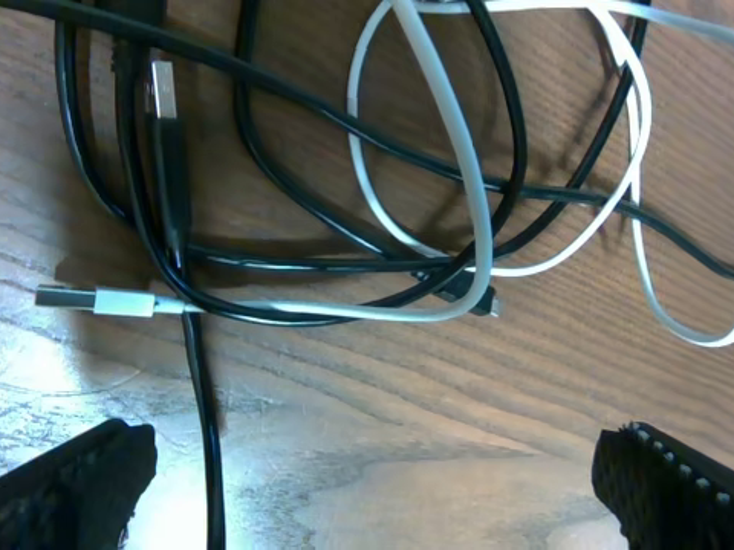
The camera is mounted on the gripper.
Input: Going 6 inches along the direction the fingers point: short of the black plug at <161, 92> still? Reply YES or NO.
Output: NO.
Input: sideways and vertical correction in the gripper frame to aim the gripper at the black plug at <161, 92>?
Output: Left: 5.5 centimeters / up: 5.9 centimeters.
